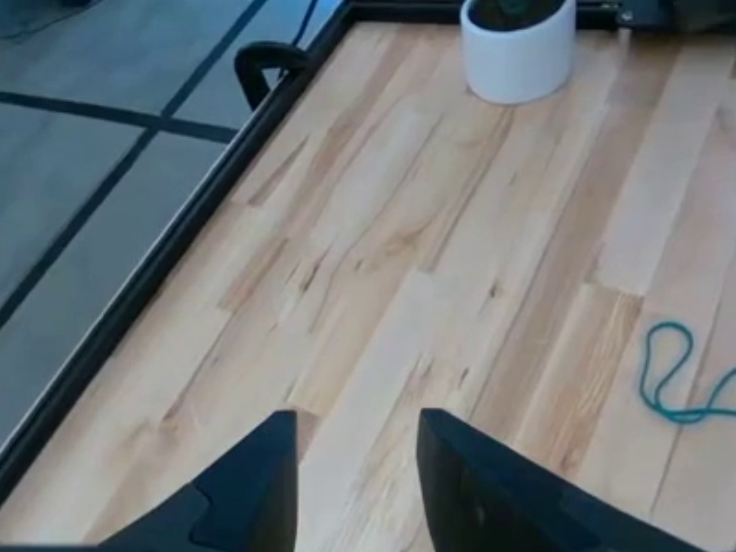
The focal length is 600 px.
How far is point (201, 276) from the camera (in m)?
0.577
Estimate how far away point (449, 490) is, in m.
0.089
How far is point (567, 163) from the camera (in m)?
0.516
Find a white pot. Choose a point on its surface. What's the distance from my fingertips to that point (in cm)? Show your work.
Where the fingertips would meet: at (364, 437), depth ≈ 11.0 cm
White pot: at (515, 60), depth ≈ 53.3 cm
Ahead = object depth − fingertip depth = 53.3 − 11.0 = 42.3 cm
Right of the fingertips ≈ 17.6 cm
Down from the fingertips ≈ -26.4 cm
Straight-line distance = √(ahead² + right² + down²) = √(42.3² + 17.6² + (-26.4)²) = 52.9 cm
